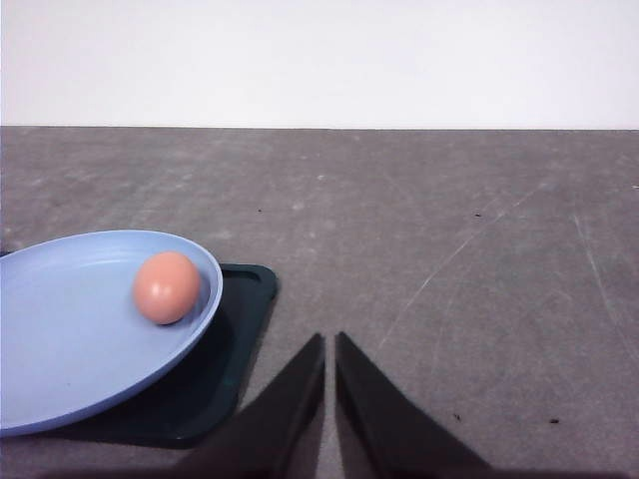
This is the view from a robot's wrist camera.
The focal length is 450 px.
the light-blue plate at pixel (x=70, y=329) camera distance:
31.1 cm
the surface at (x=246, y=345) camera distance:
29.5 cm
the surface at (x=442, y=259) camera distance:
38.9 cm
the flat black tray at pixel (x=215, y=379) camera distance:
27.6 cm
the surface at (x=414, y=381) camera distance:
27.6 cm
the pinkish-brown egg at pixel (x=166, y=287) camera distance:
29.3 cm
